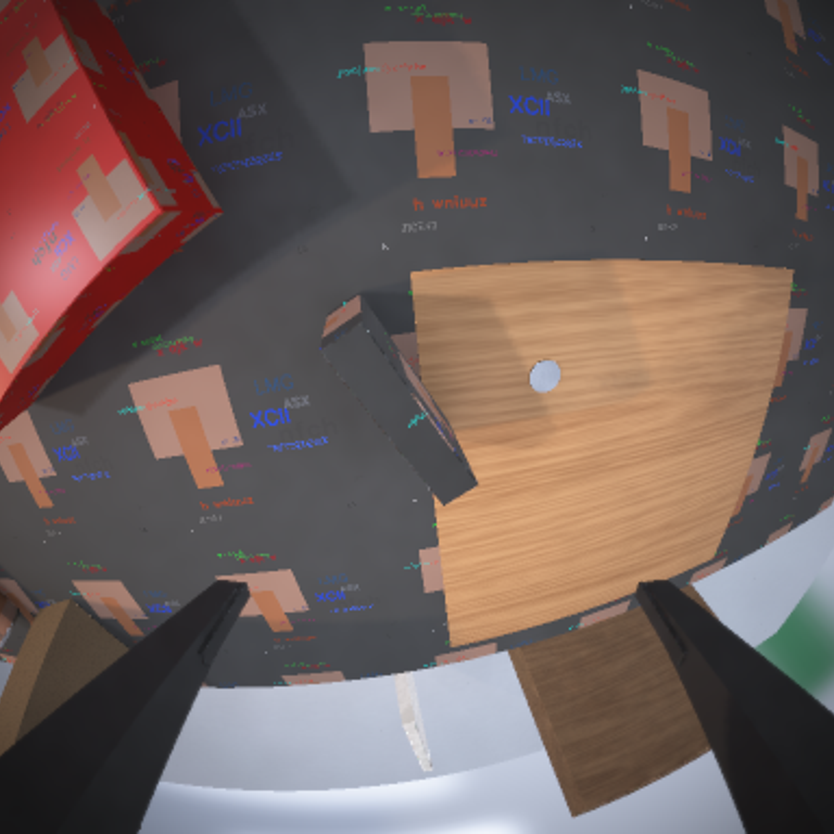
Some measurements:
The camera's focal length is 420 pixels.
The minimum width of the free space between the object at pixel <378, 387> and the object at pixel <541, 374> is 63 millimetres.
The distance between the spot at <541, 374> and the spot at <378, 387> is 142 millimetres.
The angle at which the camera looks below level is 62 degrees.
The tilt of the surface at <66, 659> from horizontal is 90 degrees.
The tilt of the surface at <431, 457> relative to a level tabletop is 0 degrees.
